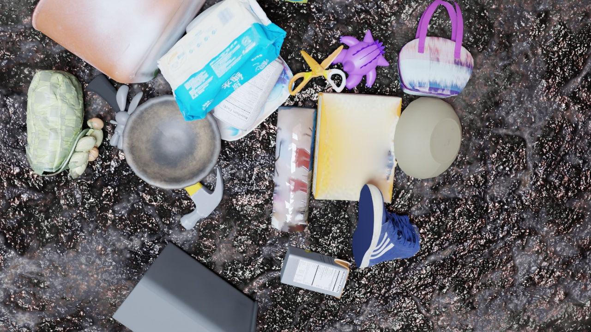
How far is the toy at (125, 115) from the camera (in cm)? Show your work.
Edges: (141, 91), (120, 149)
Physical size across the line of sight ≈ 11.0 cm
Size in the image = sqrt((141 - 120)^2 + (149 - 91)^2) = 62 px
Focal length ≈ 420 px
Depth = focal length * physical size / size in the image = 420 * 11.0 / 62 = 74.5 cm
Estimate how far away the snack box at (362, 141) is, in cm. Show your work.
Edges: (356, 93), (356, 200)
Physical size across the line of sight ≈ 19.7 cm
Size in the image = 200 - 93 = 107 px
Depth = focal length * physical size / size in the image = 420 * 19.7 / 107 = 77.3 cm
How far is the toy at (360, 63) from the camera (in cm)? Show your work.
Edges: (368, 29), (368, 87)
Physical size across the line of sight ≈ 10.3 cm
Size in the image = 87 - 29 = 58 px
Depth = focal length * physical size / size in the image = 420 * 10.3 / 58 = 74.6 cm
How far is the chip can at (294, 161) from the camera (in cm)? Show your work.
Edges: (297, 107), (289, 231)
Physical size across the line of sight ≈ 23.2 cm
Size in the image = sqrt((297 - 289)^2 + (231 - 107)^2) = 124 px
Depth = focal length * physical size / size in the image = 420 * 23.2 / 124 = 78.6 cm
